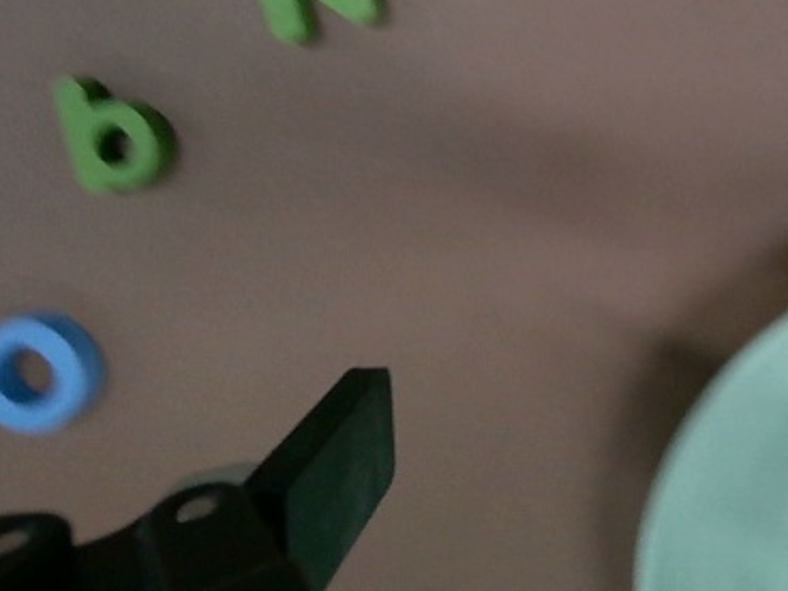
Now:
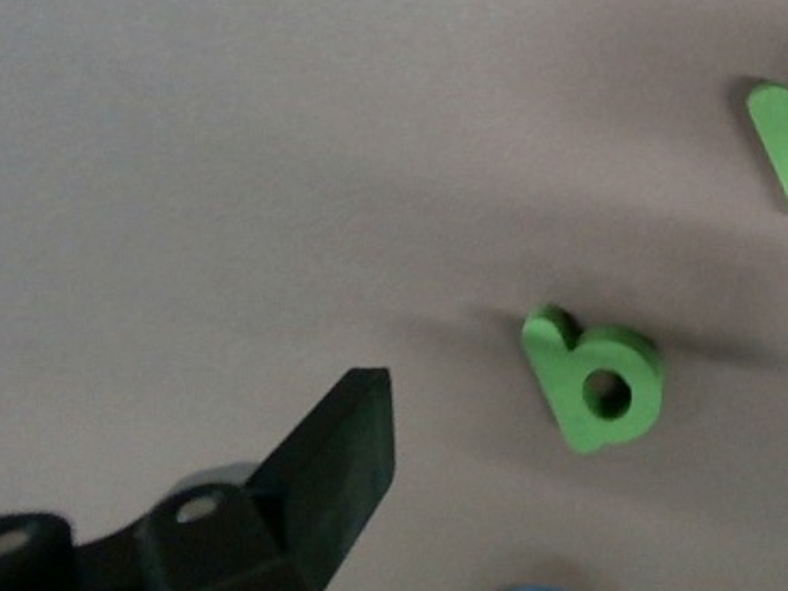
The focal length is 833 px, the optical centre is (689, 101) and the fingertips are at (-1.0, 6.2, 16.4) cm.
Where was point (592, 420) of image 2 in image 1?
[101, 165]
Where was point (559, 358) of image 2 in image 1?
[80, 111]
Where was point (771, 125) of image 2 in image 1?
out of view
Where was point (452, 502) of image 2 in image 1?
out of view
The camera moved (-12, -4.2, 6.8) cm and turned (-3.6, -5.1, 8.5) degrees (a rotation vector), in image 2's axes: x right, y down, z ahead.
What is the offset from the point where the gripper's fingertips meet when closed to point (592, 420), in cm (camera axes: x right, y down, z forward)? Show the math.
Match in image 1: (101, 165)
Lens distortion: small
Corrected for the turn = (101, 165) rotated by (3.6, 5.1, -8.5) degrees = (219, 186)
Disparity in x = 219 - 592 = -373 px
Pixels from centre = 219 - 689 = -470 px
Depth = (focal length * move right - pixels from centre * move ahead) / disparity = (833 * (-12) - (-470) * 6.8) / (-373) = (-9996 - (-3196)) / (-373) = -6800 / (-373) = 18.2 cm
Right of the camera = (x - centre x) * depth / focal length = (592 - 689) * 18.2 / 833 = -2.1 cm
Down from the camera = (y - centre y) * depth / focal length = (420 - 101) * 18.2 / 833 = 7.0 cm
From the fingertips = (right, down, depth) - fingertips = (-2.1, 7.0, 18.2) - (-1.0, 6.2, 16.4) = (-1.1, 0.8, 1.8) cm
Between the fingers? no
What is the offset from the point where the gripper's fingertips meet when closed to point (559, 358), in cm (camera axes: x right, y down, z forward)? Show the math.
Match in image 1: (80, 111)
Lens distortion: small
Corrected for the turn = (80, 111) rotated by (3.6, 5.1, -8.5) degrees = (192, 139)
Disparity in x = 192 - 559 = -367 px
Pixels from centre = 192 - 689 = -497 px
Depth = (focal length * move right - pixels from centre * move ahead) / disparity = (833 * (-12) - (-497) * 6.8) / (-367) = (-9996 - (-3379.6)) / (-367) = -6616.4 / (-367) = 18.0 cm
Right of the camera = (x - centre x) * depth / focal length = (559 - 689) * 18.0 / 833 = -2.8 cm
Down from the camera = (y - centre y) * depth / focal length = (358 - 101) * 18.0 / 833 = 5.6 cm
From the fingertips = (right, down, depth) - fingertips = (-2.8, 5.6, 18.0) - (-1.0, 6.2, 16.4) = (-1.8, -0.6, 1.6) cm
Between the fingers? no
